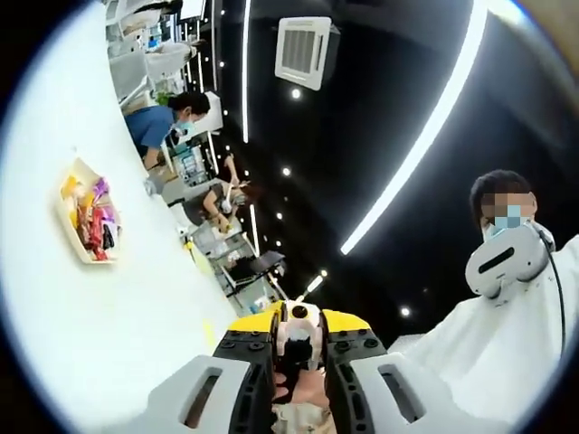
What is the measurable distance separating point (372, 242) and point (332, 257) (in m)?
1.235

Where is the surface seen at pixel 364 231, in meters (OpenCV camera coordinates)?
(0.928, 0.129, 2.448)

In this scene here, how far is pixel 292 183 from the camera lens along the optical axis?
379.0 cm

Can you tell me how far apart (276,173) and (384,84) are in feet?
9.723

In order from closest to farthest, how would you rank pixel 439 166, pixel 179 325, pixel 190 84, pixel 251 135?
pixel 179 325, pixel 439 166, pixel 251 135, pixel 190 84

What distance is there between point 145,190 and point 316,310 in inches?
35.13

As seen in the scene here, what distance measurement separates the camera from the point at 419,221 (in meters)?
2.004

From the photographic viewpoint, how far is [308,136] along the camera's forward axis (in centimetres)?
276.8

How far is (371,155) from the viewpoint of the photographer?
2090mm

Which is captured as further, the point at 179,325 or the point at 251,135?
the point at 251,135

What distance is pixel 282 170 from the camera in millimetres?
3830

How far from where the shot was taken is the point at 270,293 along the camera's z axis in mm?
5612

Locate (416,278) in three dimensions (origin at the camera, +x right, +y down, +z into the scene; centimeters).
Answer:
(182.7, 84.9, 236.5)

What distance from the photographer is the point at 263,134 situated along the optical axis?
3.689 meters

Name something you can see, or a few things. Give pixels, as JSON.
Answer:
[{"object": "white table", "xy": [109, 325]}]

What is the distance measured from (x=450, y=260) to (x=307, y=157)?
2664mm

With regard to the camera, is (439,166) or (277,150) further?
(277,150)

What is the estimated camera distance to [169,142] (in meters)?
3.002
